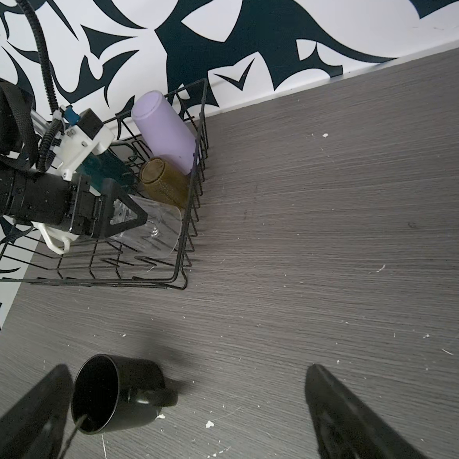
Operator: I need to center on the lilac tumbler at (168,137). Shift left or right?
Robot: left
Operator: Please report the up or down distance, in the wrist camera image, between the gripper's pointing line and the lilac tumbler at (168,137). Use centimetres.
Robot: up: 1.7 cm
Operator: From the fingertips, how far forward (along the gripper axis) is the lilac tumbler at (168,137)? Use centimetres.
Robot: approximately 38.9 cm
